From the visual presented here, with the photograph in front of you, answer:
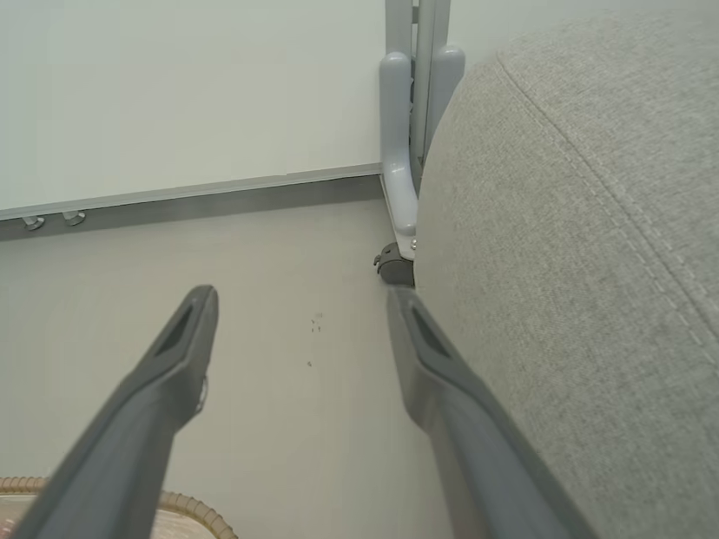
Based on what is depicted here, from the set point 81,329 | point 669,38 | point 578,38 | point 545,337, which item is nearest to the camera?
point 545,337

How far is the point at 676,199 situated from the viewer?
16.8 centimetres

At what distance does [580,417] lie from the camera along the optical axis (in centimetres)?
16.2

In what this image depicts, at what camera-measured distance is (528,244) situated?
21.0cm

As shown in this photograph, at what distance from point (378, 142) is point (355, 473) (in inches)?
17.59

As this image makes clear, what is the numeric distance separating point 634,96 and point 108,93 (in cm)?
59.3

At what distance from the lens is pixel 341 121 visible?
61.3 cm

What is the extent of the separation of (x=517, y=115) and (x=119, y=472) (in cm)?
25.4

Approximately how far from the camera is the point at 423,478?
418 mm

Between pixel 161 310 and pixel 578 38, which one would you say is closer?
pixel 578 38

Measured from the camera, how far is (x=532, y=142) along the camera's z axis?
0.232 metres

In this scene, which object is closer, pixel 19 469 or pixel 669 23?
pixel 669 23

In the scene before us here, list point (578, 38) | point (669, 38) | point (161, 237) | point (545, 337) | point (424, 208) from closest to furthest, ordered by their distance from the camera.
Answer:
point (545, 337)
point (669, 38)
point (578, 38)
point (424, 208)
point (161, 237)

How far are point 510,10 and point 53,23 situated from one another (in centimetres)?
56.5

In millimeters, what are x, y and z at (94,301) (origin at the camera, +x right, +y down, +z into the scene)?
(-398, 49, 588)

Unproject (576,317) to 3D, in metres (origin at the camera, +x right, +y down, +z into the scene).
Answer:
(0.080, 0.018, 0.175)

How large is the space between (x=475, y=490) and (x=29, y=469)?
556 mm

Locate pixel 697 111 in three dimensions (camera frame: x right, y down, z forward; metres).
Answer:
(0.134, -0.063, 0.188)

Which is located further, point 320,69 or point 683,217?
point 320,69

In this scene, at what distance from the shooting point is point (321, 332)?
537mm

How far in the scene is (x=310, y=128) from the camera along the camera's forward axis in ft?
2.009

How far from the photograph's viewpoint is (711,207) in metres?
0.160

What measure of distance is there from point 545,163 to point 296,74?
0.434 metres
